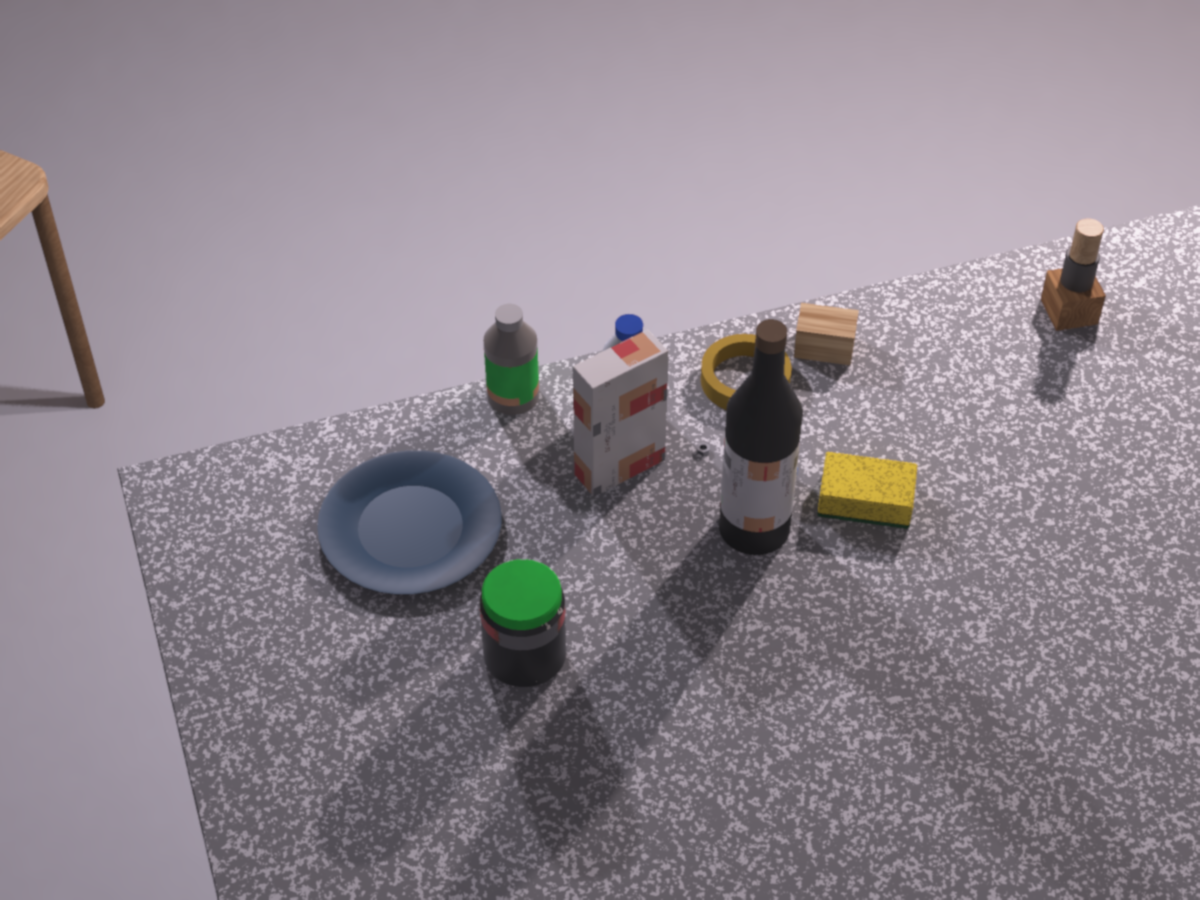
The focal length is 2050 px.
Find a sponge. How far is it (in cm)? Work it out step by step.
Position in the image: (867, 490)
Edge pixels: (821, 484), (913, 496)
Apparent size = √((913 - 821)² + (496 - 484)²) = 93 px
Actual size ≈ 9.7 cm
Depth = focal length × actual size / apparent size = 2050 × 9.7 / 93 = 213.8 cm
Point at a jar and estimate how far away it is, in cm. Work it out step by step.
Position in the image: (523, 623)
Edge pixels: (520, 559), (525, 686)
Apparent size = √((525 - 520)² + (686 - 559)²) = 127 px
Actual size ≈ 12.9 cm
Depth = focal length × actual size / apparent size = 2050 × 12.9 / 127 = 208.2 cm
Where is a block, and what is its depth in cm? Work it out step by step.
Position in the image: (825, 333)
Edge pixels: (822, 360), (829, 306)
Apparent size = √((829 - 822)² + (360 - 306)²) = 54 px
Actual size ≈ 6.2 cm
Depth = focal length × actual size / apparent size = 2050 × 6.2 / 54 = 235.4 cm
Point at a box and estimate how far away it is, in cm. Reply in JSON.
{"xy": [620, 412], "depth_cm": 212.9}
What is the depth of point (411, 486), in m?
2.21
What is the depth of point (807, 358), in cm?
233.5
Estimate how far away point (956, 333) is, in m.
2.36
